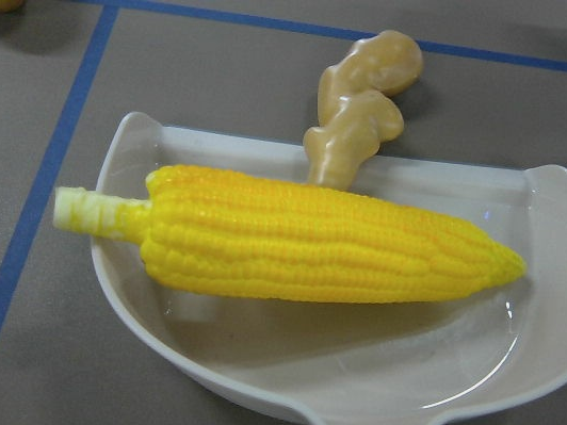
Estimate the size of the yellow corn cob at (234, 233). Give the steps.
True size ≈ 20.8 cm
Opposite edges: (54, 212), (525, 269)
Apparent size = √((525 − 54)² + (269 − 212)²) = 474 px
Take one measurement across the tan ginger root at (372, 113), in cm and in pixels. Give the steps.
True size ≈ 5.2 cm
Opposite edges: (318, 96), (403, 123)
Apparent size = √((403 − 318)² + (123 − 96)²) = 89 px
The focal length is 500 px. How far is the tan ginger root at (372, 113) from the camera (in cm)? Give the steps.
Distance = focal length × true size ÷ apparent size = 500 × 5.2 ÷ 89 = 29.2 cm
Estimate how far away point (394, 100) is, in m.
0.316
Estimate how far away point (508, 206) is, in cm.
28.4
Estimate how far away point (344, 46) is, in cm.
33.2
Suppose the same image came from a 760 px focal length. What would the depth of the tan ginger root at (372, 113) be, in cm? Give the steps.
Distance = focal length × true size ÷ apparent size = 760 × 5.2 ÷ 89 = 44.4 cm
